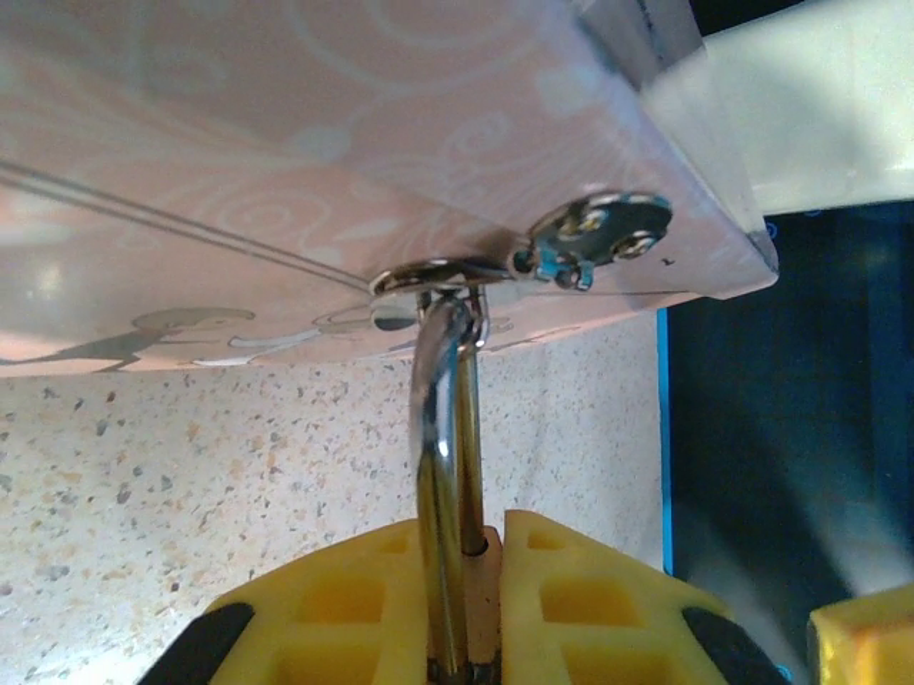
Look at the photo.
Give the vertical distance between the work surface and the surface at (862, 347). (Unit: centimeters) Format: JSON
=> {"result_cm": 16.4}
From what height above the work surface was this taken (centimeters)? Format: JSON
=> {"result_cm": 13.4}
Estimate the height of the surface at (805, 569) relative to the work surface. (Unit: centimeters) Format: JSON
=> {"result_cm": 11.3}
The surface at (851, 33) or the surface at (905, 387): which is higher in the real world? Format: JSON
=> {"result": "surface at (905, 387)"}
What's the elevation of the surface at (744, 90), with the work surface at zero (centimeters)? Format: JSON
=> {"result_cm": 9.8}
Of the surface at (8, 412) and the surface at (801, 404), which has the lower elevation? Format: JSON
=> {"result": "surface at (8, 412)"}
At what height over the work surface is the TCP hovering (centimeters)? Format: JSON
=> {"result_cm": 8.3}
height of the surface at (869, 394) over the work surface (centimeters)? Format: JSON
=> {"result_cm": 16.7}
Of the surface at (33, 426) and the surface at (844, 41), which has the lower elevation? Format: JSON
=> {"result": "surface at (33, 426)"}
